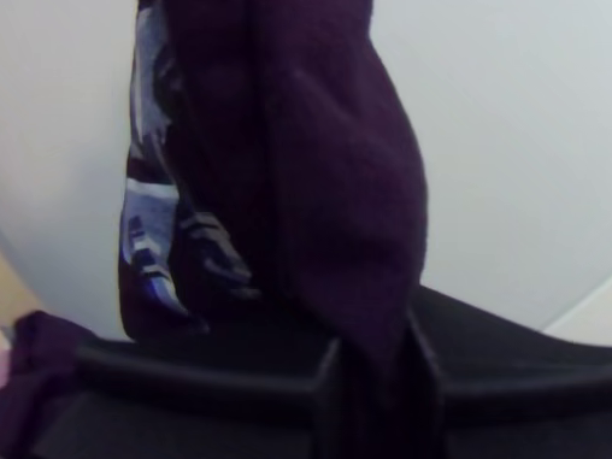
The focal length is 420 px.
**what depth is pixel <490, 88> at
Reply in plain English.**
Maybe 39.4 centimeters.

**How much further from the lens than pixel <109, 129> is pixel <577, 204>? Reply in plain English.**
by 10.1 centimeters

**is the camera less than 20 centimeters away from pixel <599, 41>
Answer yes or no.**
no

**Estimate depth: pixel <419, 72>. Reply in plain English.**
Roughly 38.0 centimeters from the viewpoint.

